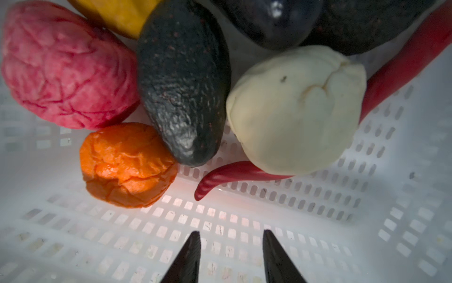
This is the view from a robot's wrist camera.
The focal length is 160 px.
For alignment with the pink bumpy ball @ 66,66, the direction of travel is left.
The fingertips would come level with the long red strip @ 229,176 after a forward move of 55 millimetres.
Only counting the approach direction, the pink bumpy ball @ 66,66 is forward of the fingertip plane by 33 millimetres.
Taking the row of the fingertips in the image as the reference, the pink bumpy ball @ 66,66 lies above it.
